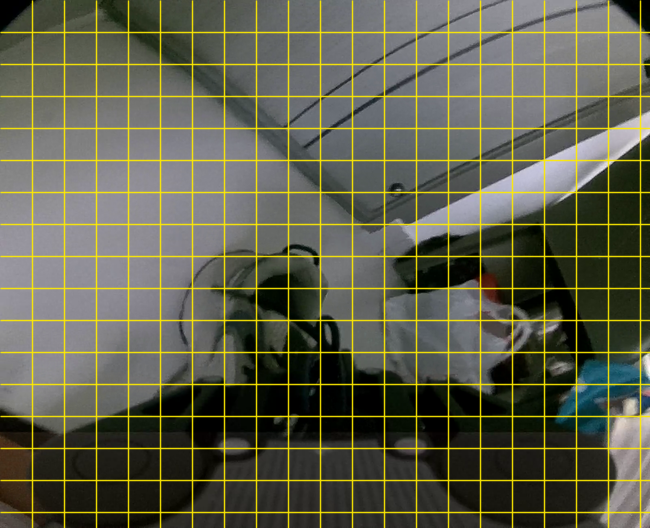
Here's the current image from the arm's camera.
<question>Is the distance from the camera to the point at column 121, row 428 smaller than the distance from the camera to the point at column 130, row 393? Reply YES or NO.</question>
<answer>YES</answer>
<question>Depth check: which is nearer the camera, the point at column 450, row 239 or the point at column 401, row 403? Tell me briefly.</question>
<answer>The point at column 401, row 403 is closer.</answer>
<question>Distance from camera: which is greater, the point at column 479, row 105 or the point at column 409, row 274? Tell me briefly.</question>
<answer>The point at column 409, row 274 is further away.</answer>
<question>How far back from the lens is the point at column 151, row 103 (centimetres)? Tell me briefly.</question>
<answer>Roughly 31.0 cm.</answer>
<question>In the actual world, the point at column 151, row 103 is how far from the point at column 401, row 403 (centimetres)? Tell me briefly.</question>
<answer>Around 44.9 cm.</answer>
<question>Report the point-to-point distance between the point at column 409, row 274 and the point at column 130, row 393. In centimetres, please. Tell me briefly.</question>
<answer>~66.5 cm</answer>
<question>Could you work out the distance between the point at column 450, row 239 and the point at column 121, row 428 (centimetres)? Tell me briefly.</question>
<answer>Best guess: 72.7 cm.</answer>
